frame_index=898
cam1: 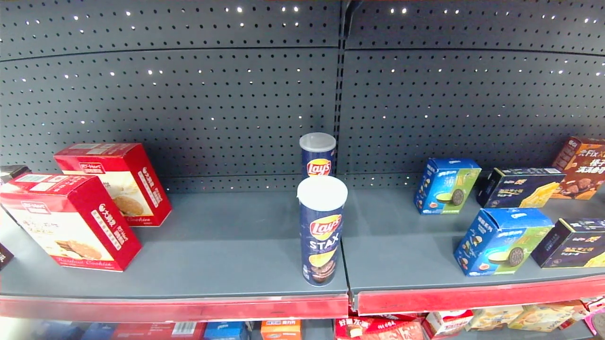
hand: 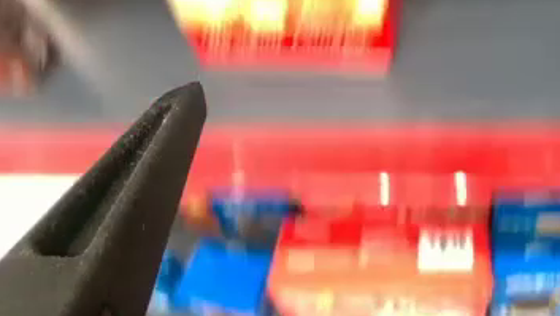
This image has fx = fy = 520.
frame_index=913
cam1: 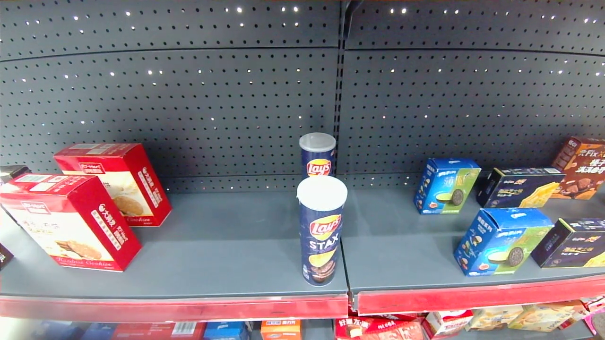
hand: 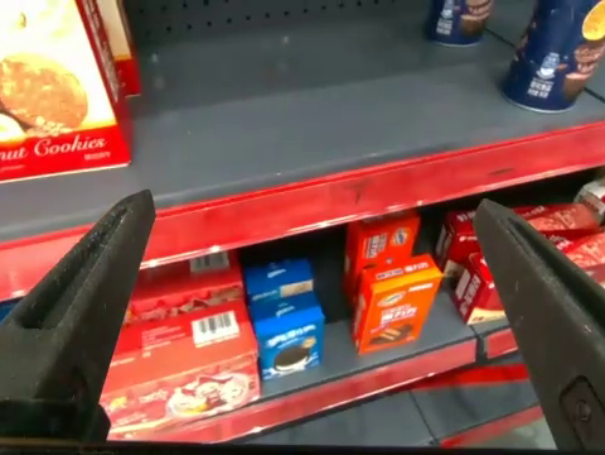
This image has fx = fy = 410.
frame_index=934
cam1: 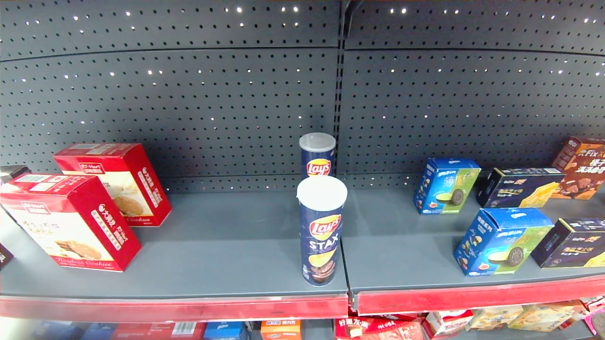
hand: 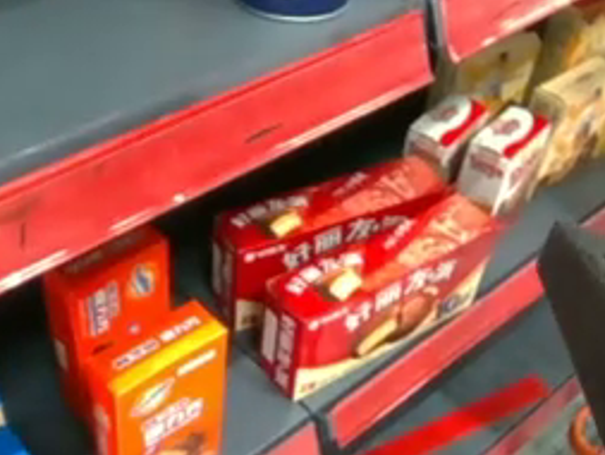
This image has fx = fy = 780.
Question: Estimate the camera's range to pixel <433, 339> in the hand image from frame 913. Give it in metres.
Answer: 0.708 metres.

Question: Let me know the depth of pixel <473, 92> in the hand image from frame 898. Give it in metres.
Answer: 0.309 metres.

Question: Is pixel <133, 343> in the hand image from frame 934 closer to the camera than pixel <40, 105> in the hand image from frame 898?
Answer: No.

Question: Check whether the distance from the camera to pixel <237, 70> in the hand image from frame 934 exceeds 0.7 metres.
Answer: No.

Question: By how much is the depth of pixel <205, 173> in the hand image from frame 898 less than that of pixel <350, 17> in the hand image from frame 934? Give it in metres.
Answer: 0.107 metres.

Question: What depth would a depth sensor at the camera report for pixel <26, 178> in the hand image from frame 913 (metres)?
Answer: 0.317 metres.

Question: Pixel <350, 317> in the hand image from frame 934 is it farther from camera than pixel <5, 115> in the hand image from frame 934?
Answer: Yes.

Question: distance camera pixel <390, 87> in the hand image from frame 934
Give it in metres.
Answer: 0.466 metres.

